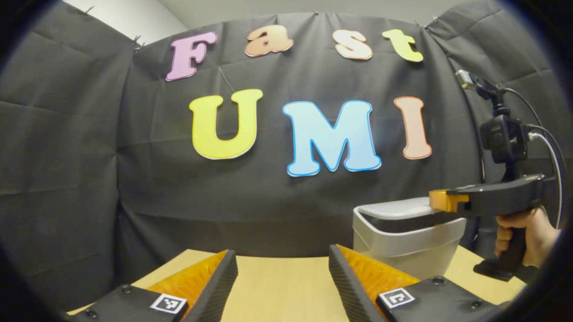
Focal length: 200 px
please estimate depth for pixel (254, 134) 86.6 centimeters
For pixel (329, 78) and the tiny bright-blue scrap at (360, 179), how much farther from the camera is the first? I can't answer that: there isn't a tiny bright-blue scrap in the photo.
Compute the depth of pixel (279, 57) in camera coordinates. 92.1 centimeters
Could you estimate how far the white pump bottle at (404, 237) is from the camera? There isn't a white pump bottle in this view.
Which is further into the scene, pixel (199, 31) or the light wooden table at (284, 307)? pixel (199, 31)
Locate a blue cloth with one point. No blue cloth in view, so I can't say.
